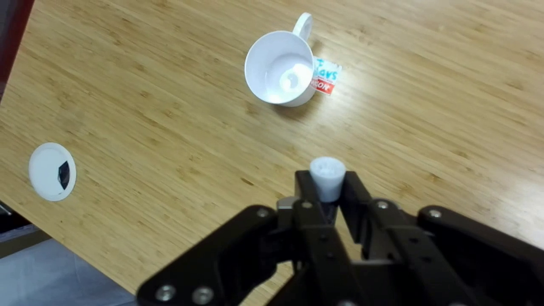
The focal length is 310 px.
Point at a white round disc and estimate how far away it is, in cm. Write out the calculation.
Pixel: (51, 172)
Opposite edges: (52, 142), (52, 201)
Size in the image = 201 − 142 = 59 px
True size ≈ 9.3 cm
Distance from the camera = focal length × true size ÷ size in the image = 310 × 9.3 ÷ 59 = 48.9 cm
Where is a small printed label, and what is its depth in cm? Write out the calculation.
Pixel: (326, 76)
Opposite edges: (318, 90), (329, 61)
Size in the image = √((329 − 318)² + (90 − 61)²) = 31 px
True size ≈ 3.8 cm
Distance from the camera = focal length × true size ÷ size in the image = 310 × 3.8 ÷ 31 = 38.0 cm
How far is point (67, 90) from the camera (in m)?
0.48
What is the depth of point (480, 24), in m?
0.34
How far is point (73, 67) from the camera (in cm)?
47.6
